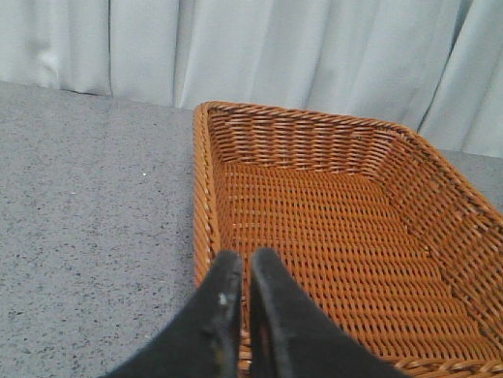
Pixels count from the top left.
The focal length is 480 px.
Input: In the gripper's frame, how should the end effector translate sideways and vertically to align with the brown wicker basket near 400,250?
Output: 136 mm to the right; 134 mm down
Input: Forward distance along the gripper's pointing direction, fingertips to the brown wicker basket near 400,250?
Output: 257 mm
